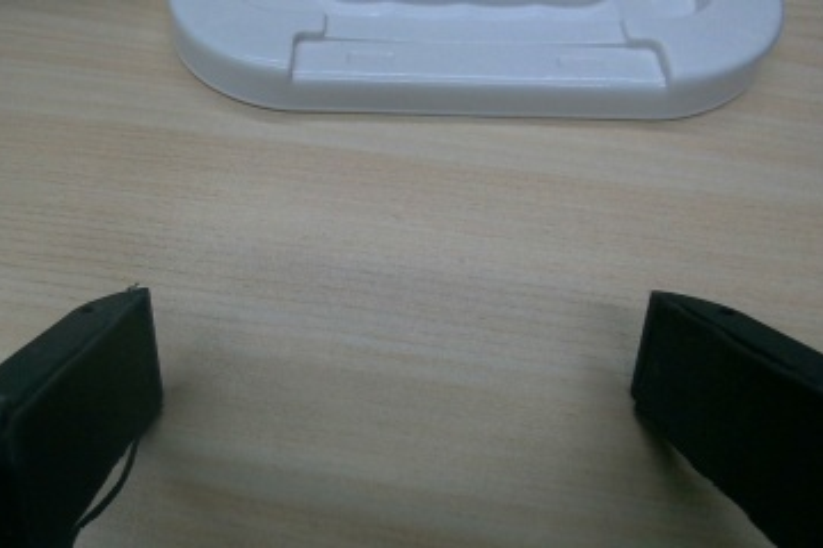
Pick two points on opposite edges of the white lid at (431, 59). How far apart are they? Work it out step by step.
True size ≈ 14.7 cm
Edges: (184, 59), (757, 59)
Size in pixels = 757 - 184 = 573 px
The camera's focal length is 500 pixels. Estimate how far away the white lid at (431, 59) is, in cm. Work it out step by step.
Depth = focal length × true size / size in pixels = 500 × 14.7 / 573 = 12.8 cm
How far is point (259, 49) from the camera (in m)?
0.126
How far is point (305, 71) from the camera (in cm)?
12.5
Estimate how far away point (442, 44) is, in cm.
13.0
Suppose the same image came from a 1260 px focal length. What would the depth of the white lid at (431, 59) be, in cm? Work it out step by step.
Depth = focal length × true size / size in pixels = 1260 × 14.7 / 573 = 32.3 cm
